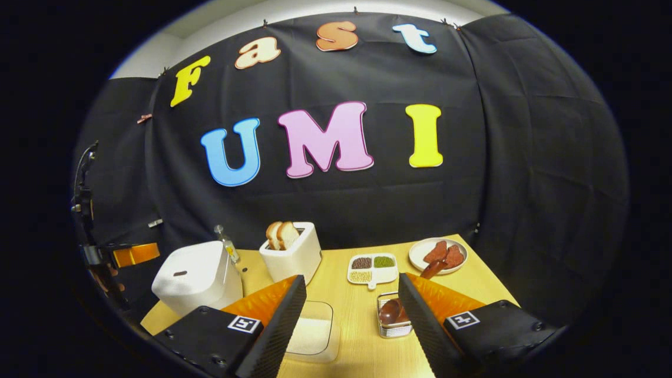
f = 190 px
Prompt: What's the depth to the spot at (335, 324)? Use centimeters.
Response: 34.1 cm.

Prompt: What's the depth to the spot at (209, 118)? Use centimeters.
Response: 67.1 cm.

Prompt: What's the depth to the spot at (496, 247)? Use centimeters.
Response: 65.6 cm.

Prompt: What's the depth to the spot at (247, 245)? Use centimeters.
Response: 82.8 cm.

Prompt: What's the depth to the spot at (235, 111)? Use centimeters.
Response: 69.0 cm.

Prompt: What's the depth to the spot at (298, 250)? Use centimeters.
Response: 50.0 cm.

